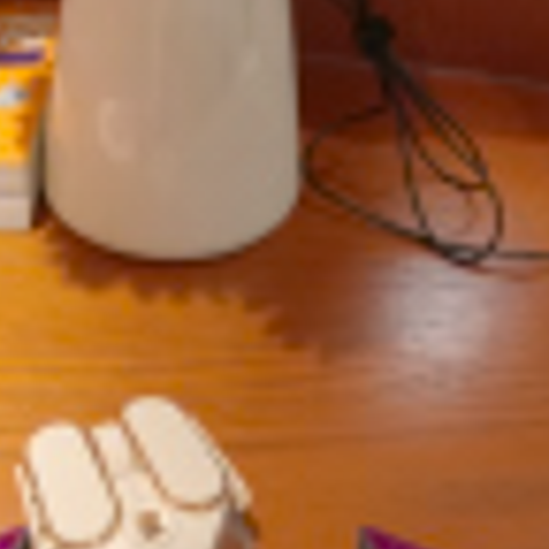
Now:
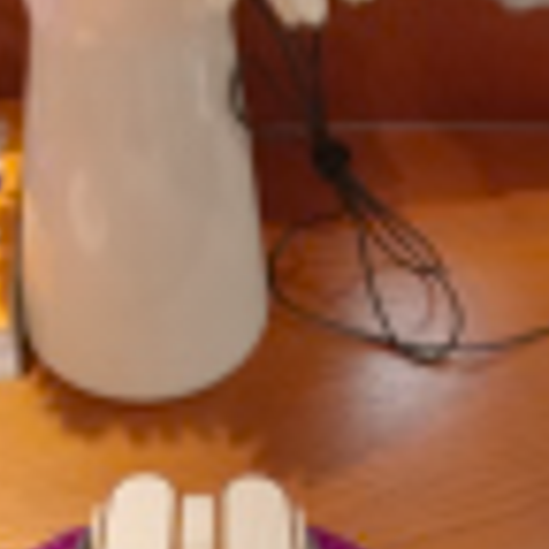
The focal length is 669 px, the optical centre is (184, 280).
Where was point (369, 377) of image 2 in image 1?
[402, 268]
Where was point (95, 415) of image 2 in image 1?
[103, 268]
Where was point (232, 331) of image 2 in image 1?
[257, 198]
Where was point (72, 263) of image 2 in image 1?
[98, 88]
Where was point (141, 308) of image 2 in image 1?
[163, 143]
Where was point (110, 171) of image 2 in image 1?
out of view
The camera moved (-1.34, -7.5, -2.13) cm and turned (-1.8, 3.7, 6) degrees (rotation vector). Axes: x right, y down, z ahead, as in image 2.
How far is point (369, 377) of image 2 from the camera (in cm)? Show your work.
In image 1: (402, 268)
Lens distortion: too large to triangulate
Depth ≈ 33.4 cm
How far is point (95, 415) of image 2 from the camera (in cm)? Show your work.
In image 1: (103, 268)
Lens distortion: small
Corrected for the turn = (103, 268) rotated by (1.8, -3.7, -6) degrees = (57, 258)
Disparity in y = 258 - 415 = -157 px
Pixels from centre = 258 - 280 = -22 px
Depth = (focal length · move down - pixels from centre · move ahead) / disparity = (669 · (-7.5) - (-22) · (-2.13)) / (-157) = (-5017.5 - 46.86) / (-157) = -5064.36 / (-157) = 32.3 cm
